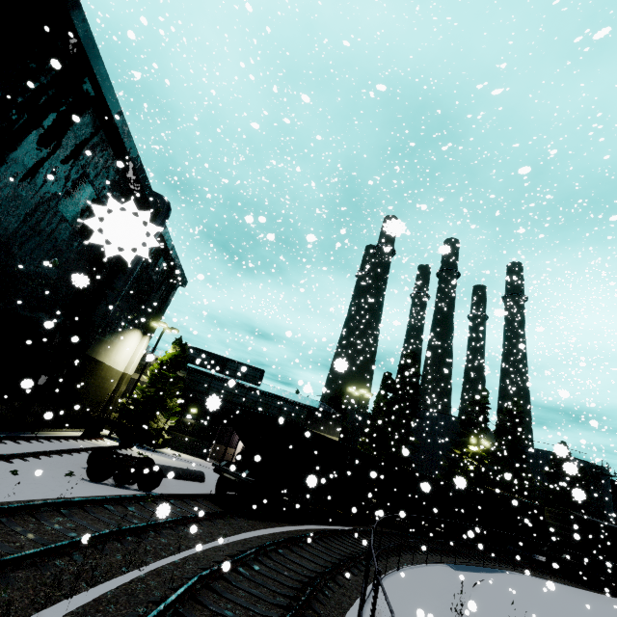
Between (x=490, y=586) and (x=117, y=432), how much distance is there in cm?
2654

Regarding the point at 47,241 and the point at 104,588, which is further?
the point at 47,241

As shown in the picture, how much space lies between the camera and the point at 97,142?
16016 mm

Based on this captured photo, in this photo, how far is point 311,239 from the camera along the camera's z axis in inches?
223

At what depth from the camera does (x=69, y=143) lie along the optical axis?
1442cm

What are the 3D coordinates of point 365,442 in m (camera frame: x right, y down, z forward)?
(6.46, 15.15, 34.75)

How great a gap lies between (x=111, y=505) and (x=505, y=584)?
19.7m

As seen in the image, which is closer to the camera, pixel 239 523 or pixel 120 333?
pixel 239 523

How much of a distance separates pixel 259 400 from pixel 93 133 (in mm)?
25671

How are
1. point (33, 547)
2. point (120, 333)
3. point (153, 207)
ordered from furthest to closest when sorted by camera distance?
point (120, 333), point (153, 207), point (33, 547)

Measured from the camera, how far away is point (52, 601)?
5.17m

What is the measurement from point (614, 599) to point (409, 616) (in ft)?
87.9

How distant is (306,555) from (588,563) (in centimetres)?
2931

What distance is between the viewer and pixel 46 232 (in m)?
14.8

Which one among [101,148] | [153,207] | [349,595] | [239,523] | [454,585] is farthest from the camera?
[153,207]

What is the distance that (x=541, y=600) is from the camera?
15.4m

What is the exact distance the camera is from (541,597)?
52.5ft

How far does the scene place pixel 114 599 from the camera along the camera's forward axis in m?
5.65

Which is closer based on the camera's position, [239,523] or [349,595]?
[349,595]

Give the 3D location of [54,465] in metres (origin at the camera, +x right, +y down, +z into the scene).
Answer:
(-10.47, 6.46, 12.72)

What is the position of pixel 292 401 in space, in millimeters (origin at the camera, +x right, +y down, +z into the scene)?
(-1687, 9867, 32719)

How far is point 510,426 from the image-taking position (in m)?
39.4

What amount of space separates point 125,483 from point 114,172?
1646cm
